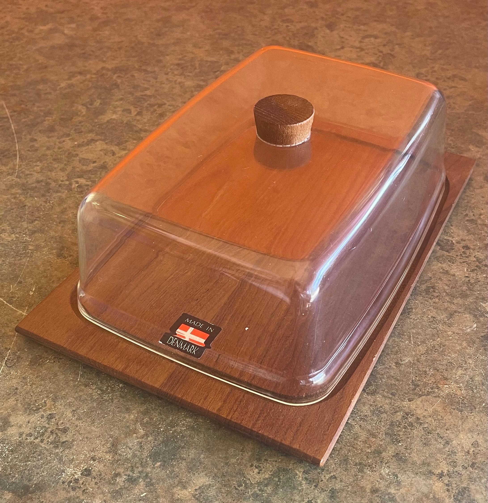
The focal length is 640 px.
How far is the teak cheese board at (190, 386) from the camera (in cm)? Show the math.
Edge pixels: (455, 152), (301, 459)
Real size ≈ 17.0 cm
Apparent size = sqrt((455 - 301)^2 + (459 - 152)^2) = 343 px
Depth = focal length * real size / apparent size = 640 * 17.0 / 343 = 31.7 cm
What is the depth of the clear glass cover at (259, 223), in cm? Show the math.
Edge pixels: (331, 57), (188, 366)
Real size ≈ 17.6 cm
Apparent size = sqrt((331 - 188)^2 + (366 - 57)^2) = 340 px
Depth = focal length * real size / apparent size = 640 * 17.6 / 340 = 33.1 cm
